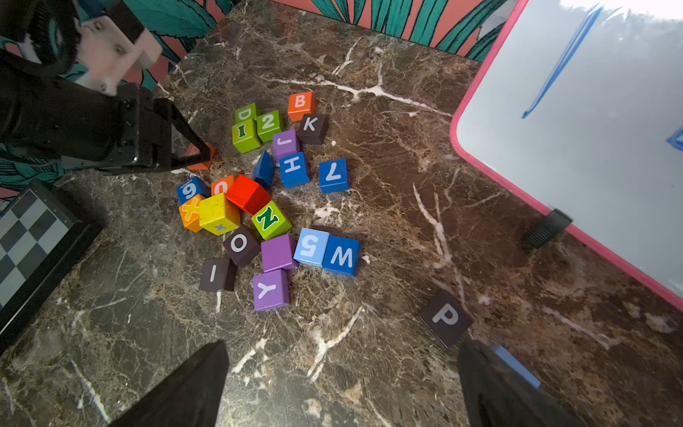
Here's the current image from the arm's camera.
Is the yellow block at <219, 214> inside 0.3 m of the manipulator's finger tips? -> yes
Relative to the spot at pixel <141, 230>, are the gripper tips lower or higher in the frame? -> lower
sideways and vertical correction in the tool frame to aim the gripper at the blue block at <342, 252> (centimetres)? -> 0.3 cm to the right and 3.6 cm down
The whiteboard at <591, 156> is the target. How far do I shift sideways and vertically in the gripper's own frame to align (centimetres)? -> 16.6 cm to the right and 5.2 cm up
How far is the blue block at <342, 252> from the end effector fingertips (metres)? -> about 0.126 m
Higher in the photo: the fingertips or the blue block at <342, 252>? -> the blue block at <342, 252>
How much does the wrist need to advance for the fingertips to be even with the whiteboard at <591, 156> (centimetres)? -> about 9.7 cm
